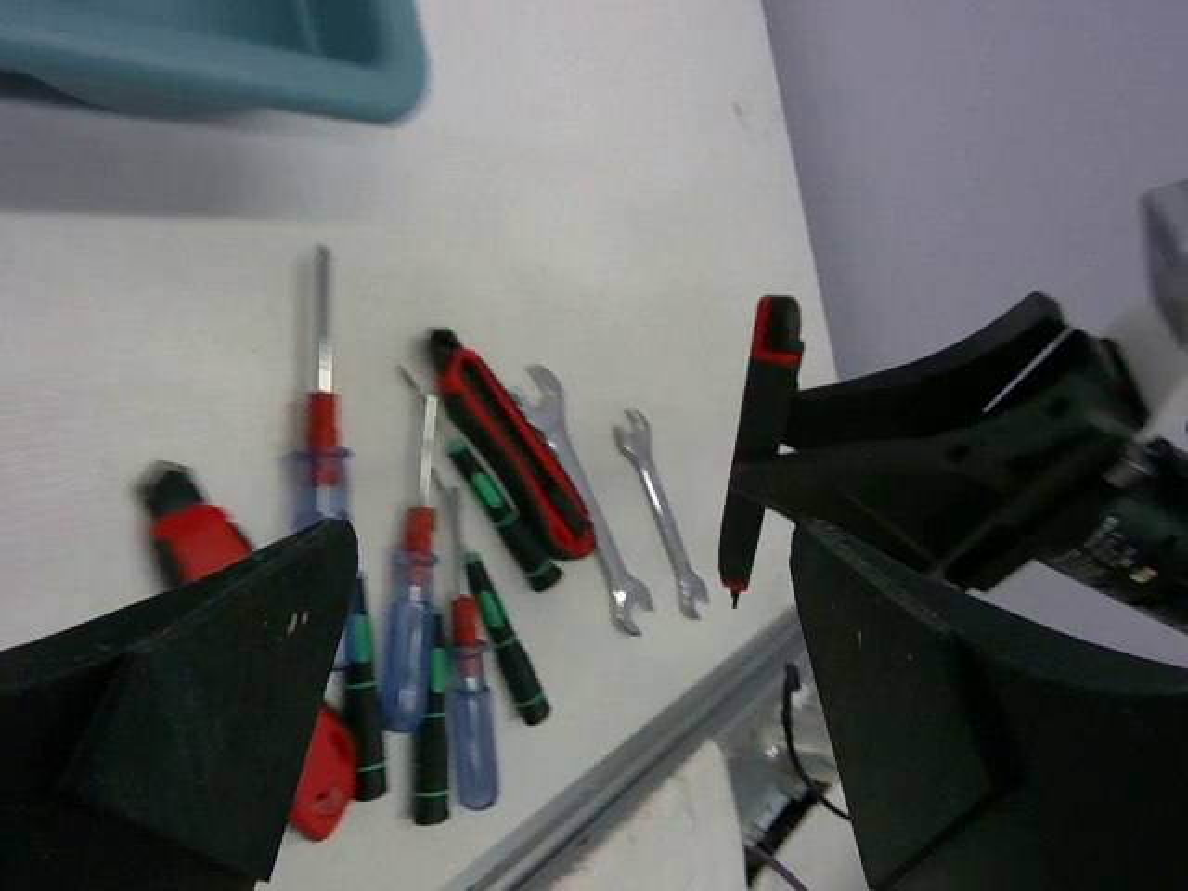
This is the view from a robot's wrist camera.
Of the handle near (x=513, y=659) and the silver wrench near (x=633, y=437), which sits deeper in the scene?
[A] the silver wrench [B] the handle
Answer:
[A]
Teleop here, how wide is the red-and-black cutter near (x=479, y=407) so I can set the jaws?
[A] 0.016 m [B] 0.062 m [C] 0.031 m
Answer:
[C]
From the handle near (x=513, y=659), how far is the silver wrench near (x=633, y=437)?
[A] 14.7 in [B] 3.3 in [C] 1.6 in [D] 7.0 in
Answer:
[D]
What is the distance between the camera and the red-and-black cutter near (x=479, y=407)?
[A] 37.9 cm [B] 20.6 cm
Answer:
[A]
